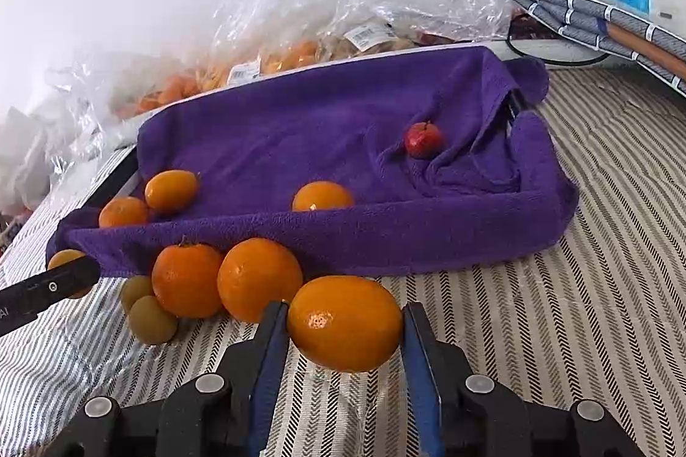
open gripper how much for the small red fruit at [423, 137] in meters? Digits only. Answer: 0.025
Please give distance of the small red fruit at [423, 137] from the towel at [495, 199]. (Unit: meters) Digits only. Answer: 0.089
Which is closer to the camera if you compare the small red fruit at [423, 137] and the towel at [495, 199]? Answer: towel
